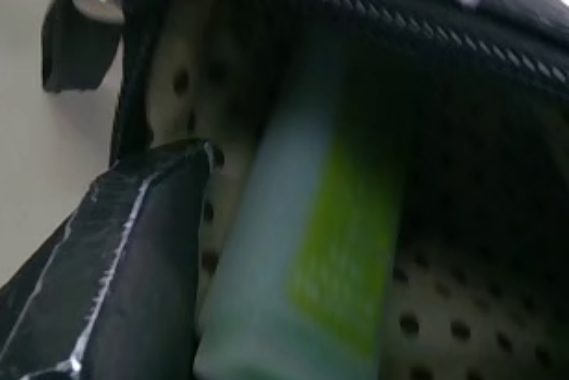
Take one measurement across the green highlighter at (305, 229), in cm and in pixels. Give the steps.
Physical size ~ 2.2 cm
Endpoints: (240, 208), (392, 257)
Apparent size = sqrt((392 - 240)**2 + (257 - 208)**2) = 160 px
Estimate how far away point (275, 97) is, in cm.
11.2
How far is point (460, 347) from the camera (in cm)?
10.3
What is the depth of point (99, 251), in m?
0.067
